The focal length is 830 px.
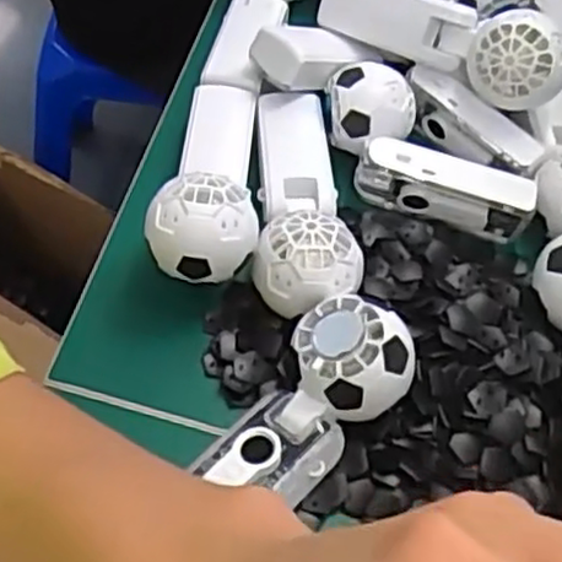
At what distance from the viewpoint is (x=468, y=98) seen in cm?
55.8

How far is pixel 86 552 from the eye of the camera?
0.816ft

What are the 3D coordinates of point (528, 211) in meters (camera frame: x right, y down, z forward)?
(0.152, -0.044, 0.525)

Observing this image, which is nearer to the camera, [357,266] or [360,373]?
[360,373]

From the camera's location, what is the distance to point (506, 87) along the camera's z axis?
1.744ft

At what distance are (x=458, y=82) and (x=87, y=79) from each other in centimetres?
62.4

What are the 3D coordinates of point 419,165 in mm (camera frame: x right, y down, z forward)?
(86, -73, 522)

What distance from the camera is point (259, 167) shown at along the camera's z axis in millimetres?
535

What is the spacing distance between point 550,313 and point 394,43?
21.4cm

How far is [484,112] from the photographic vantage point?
1.827ft

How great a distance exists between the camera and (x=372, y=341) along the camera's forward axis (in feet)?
1.41

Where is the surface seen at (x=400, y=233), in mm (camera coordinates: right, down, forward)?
(75, -31, 532)

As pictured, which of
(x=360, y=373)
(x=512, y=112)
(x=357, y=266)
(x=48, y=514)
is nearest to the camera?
(x=48, y=514)

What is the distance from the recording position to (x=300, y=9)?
0.65 m

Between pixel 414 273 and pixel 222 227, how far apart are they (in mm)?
123

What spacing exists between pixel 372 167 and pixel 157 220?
0.15 meters

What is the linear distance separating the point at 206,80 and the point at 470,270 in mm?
218

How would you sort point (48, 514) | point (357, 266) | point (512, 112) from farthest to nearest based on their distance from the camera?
1. point (512, 112)
2. point (357, 266)
3. point (48, 514)

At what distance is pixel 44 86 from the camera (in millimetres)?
1073

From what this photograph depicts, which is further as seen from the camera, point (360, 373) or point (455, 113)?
point (455, 113)

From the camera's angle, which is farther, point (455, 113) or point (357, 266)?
point (455, 113)

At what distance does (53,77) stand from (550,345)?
0.79m

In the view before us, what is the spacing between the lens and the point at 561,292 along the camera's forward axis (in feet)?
1.59
